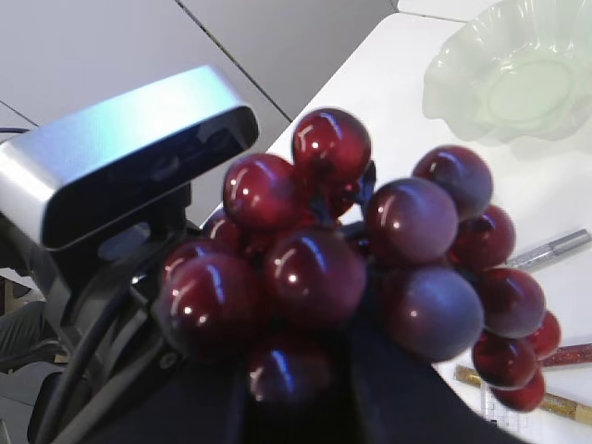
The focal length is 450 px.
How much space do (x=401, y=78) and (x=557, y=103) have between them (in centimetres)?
24.8

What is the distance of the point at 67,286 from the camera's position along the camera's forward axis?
187 millimetres

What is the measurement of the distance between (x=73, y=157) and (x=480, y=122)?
20.02 inches

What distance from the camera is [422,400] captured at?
2.77 inches

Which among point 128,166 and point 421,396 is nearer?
point 421,396

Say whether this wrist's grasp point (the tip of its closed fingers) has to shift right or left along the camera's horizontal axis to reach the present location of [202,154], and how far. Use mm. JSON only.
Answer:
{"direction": "left", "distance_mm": 36}

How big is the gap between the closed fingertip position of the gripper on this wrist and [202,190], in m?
1.110

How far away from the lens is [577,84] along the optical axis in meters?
0.509

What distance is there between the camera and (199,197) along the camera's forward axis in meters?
1.207

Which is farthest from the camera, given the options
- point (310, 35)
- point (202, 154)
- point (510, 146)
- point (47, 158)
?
point (310, 35)

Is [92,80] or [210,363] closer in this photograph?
[210,363]

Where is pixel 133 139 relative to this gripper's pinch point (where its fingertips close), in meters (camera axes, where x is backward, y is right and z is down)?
(-0.033, -0.054, -0.047)

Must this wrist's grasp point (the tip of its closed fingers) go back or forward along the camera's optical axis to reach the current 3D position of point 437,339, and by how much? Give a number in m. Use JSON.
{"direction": "back", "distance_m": 0.038}

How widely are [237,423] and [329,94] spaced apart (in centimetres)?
77.9

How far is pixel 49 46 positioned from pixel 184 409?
1.012 m

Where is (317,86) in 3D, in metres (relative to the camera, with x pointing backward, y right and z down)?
(-1.225, 0.054, -0.318)

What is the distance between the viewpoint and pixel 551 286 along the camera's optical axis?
414 millimetres

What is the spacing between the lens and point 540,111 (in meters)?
0.521

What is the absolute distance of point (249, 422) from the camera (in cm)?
8.1

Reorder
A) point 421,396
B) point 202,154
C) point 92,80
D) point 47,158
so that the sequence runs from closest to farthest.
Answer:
point 421,396
point 47,158
point 202,154
point 92,80

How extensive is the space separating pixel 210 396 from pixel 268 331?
0.016 m

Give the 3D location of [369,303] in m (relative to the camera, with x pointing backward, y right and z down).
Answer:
(-0.094, 0.015, 0.021)

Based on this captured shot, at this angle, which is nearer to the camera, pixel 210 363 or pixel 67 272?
pixel 210 363

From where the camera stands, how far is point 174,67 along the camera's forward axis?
1.025 meters

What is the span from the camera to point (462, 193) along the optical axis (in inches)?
4.09

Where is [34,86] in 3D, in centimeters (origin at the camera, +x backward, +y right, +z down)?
(-91.8, -52.7, -23.6)

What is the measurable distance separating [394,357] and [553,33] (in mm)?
596
